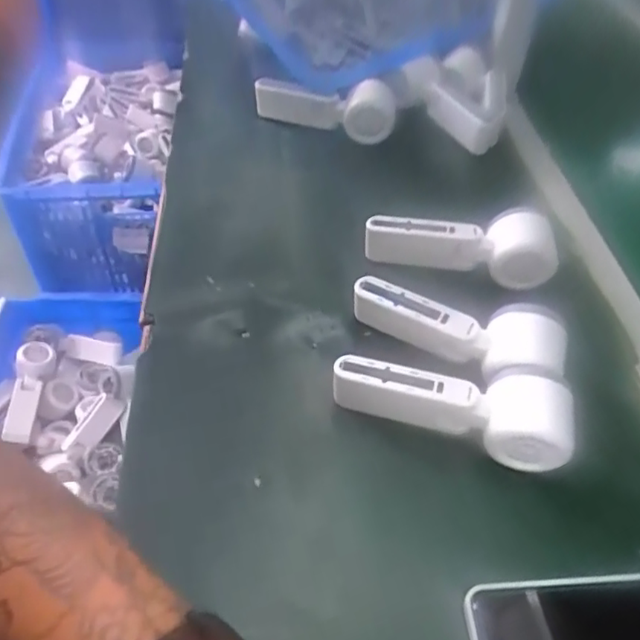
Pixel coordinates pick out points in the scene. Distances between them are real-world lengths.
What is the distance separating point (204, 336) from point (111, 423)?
44.8 centimetres

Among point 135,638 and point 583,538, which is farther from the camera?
point 583,538

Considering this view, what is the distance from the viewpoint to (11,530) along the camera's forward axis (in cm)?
27.5

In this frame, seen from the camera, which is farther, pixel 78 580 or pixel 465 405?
pixel 465 405

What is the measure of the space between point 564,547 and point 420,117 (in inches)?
19.22

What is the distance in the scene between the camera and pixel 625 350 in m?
0.47

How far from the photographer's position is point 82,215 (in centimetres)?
101.6

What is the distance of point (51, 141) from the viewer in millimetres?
1071

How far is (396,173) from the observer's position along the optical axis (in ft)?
2.33

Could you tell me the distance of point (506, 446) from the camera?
388mm

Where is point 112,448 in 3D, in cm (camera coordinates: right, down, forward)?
(-30.1, 18.6, 83.8)

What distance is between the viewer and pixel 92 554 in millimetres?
273

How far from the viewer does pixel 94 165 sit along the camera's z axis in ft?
3.40

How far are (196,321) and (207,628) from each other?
27.2cm

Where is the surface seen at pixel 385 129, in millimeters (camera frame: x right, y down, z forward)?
(76, -221, 670)

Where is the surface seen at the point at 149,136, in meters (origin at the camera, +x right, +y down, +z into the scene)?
(-0.305, -0.329, 1.035)

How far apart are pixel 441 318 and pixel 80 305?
0.66 meters

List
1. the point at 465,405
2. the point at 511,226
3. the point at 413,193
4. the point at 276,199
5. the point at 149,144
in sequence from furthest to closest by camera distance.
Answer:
1. the point at 149,144
2. the point at 413,193
3. the point at 276,199
4. the point at 511,226
5. the point at 465,405

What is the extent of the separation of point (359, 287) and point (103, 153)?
782mm

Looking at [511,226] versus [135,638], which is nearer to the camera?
[135,638]

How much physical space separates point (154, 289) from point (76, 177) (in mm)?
631

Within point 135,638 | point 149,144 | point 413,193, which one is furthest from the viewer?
point 149,144

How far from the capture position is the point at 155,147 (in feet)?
3.42
